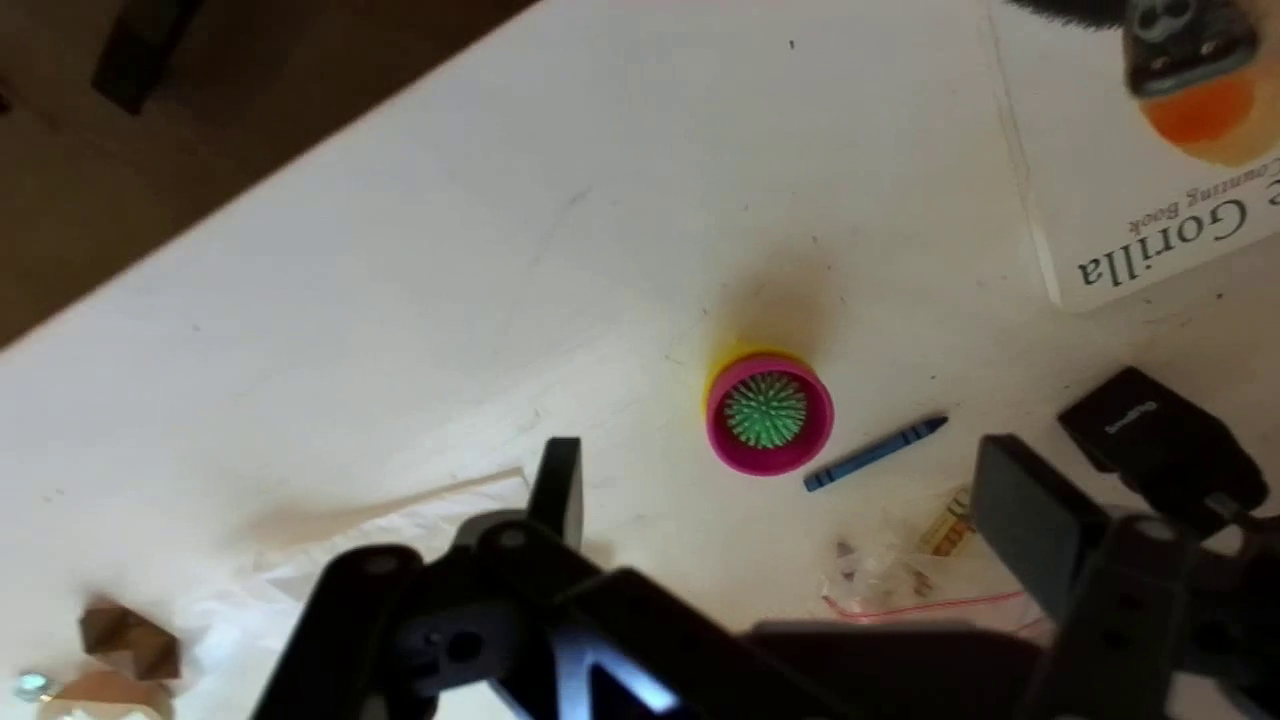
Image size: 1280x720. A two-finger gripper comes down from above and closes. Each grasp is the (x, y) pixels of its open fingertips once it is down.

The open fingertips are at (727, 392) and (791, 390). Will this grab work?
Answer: No

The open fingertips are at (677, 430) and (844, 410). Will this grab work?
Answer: Yes

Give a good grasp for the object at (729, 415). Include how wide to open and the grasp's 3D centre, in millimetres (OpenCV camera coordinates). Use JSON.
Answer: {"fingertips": [[682, 420], [835, 360]], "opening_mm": 81, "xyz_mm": [56, 14, 366]}

